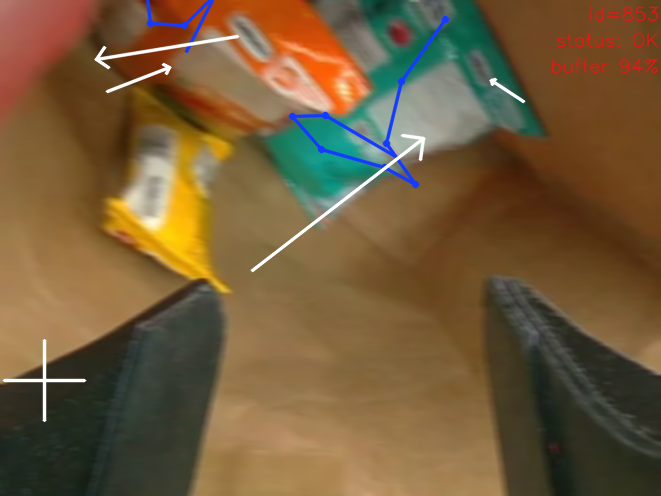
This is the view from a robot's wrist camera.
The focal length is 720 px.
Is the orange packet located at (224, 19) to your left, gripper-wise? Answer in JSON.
{"estimate": true}

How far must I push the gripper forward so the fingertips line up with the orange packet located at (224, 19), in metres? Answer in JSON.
{"estimate_m": 0.169}

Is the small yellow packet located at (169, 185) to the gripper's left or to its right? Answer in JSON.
{"estimate": "left"}

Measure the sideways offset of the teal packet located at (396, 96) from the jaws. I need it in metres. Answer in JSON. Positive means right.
{"right_m": 0.015}

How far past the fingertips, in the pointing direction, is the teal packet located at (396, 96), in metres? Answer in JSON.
{"estimate_m": 0.220}

